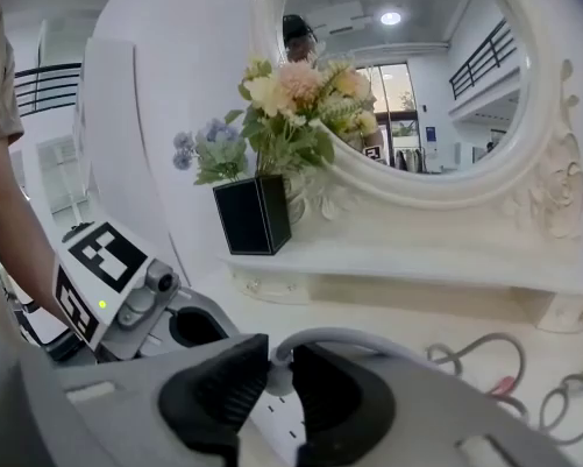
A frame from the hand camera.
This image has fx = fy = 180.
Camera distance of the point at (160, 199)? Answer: 71.0 centimetres
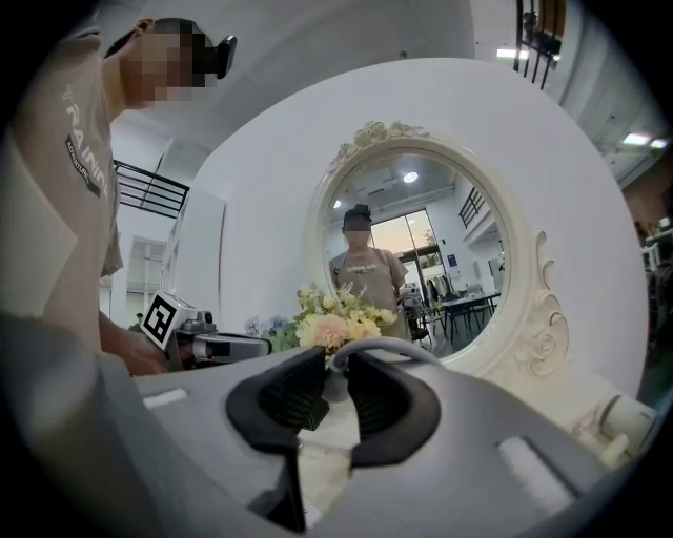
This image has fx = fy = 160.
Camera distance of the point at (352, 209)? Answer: 44.7 centimetres
